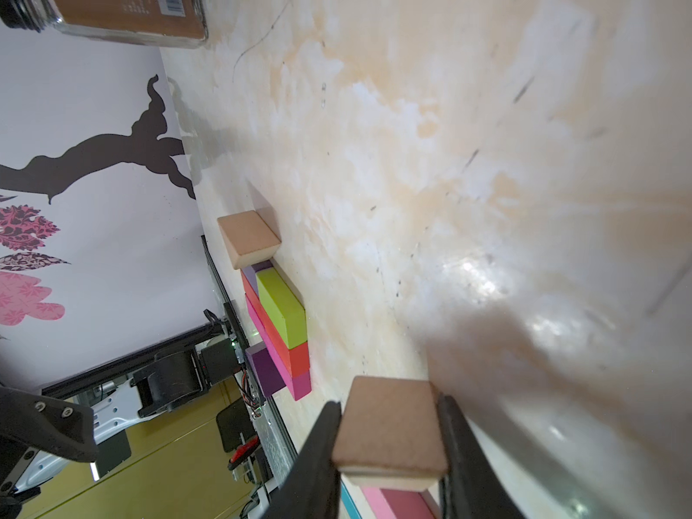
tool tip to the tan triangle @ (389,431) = 0.017 meters
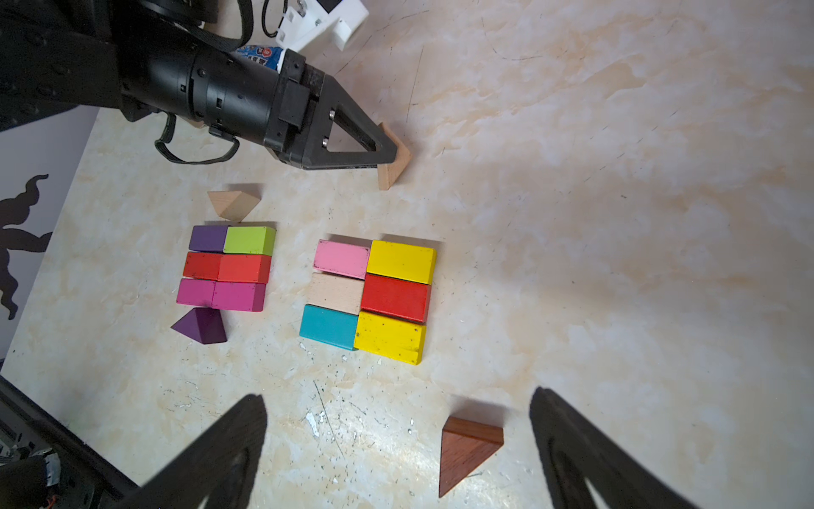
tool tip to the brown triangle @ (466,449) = 0.145 meters
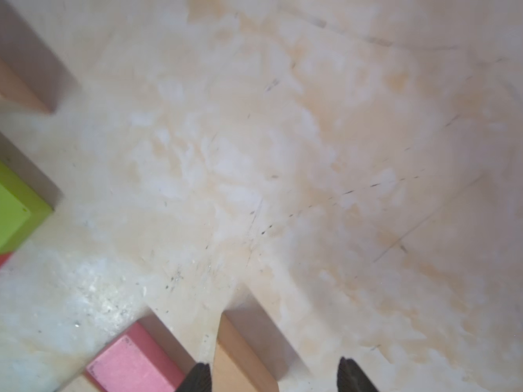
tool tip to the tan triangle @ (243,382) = 0.051 meters
